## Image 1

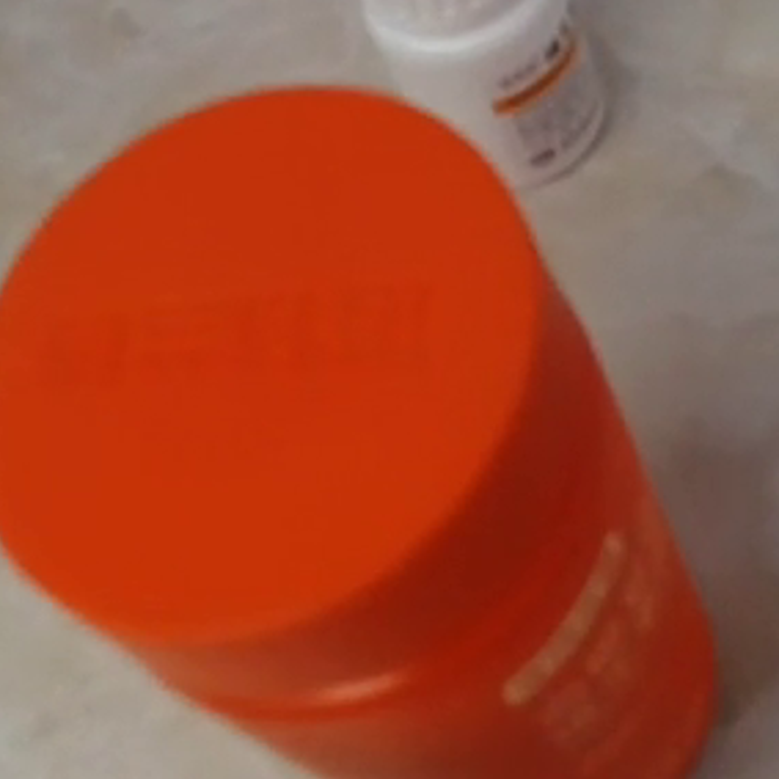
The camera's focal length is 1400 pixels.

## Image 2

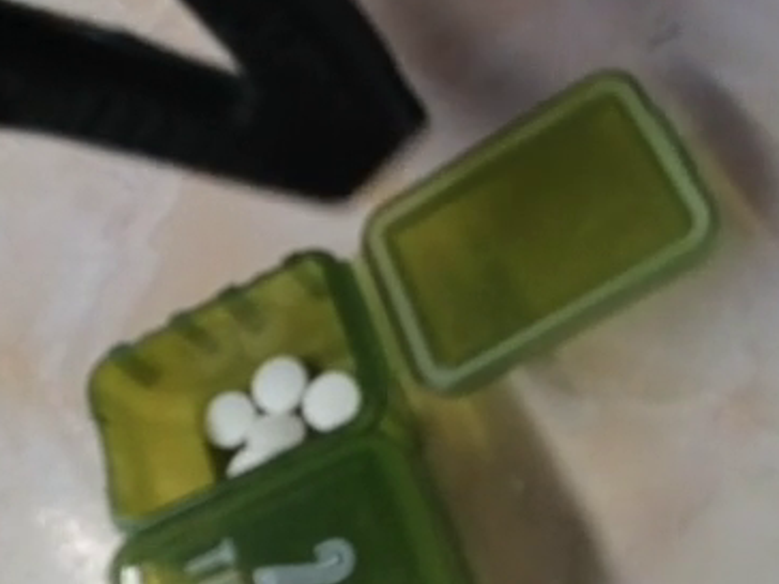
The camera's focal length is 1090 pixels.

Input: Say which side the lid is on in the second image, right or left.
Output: Right
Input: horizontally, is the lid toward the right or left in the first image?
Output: Left
